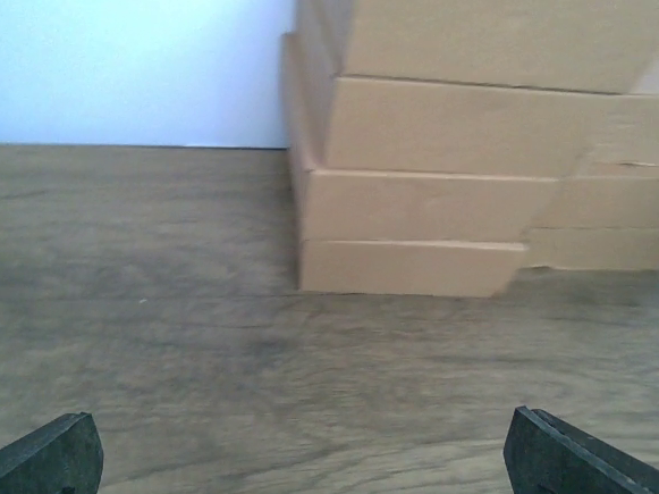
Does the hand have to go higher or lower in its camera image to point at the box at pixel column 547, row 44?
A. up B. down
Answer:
A.
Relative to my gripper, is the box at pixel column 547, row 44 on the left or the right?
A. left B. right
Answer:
B.
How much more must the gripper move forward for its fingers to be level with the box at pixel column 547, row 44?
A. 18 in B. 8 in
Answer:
B.
